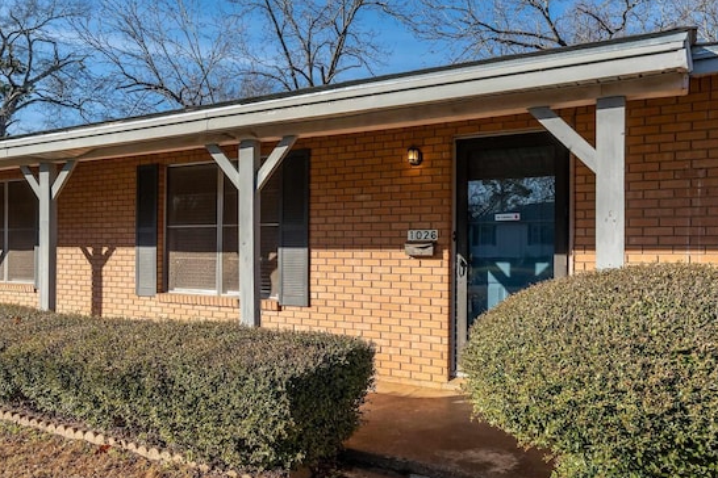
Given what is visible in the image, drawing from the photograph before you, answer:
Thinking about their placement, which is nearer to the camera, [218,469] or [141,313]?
[218,469]

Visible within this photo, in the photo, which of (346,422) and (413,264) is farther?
(413,264)

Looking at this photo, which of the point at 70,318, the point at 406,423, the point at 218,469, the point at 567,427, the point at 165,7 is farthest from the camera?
the point at 165,7

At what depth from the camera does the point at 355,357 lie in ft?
11.8

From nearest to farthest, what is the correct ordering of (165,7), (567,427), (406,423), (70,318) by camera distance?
(567,427)
(406,423)
(70,318)
(165,7)

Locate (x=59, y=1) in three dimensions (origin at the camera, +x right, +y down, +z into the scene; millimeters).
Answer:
(-9560, -7579, 18683)

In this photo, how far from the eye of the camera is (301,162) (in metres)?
5.99

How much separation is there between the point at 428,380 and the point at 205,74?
1414cm

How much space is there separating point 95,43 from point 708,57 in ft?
57.2

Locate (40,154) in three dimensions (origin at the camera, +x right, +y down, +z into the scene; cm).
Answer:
(-353, -94, 645)

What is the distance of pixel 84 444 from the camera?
393 centimetres

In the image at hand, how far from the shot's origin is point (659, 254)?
4364mm

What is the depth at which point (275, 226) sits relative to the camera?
626 cm

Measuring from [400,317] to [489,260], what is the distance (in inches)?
38.8

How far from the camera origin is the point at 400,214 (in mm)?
5491

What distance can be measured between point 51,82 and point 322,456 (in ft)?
67.8

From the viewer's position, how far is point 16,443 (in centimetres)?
403

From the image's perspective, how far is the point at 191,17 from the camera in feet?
53.6

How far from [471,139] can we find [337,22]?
37.7ft

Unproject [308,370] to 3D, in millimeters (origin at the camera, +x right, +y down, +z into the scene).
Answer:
(-278, 725, 3178)

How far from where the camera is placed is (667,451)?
7.08 feet

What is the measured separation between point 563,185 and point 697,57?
1.52 m
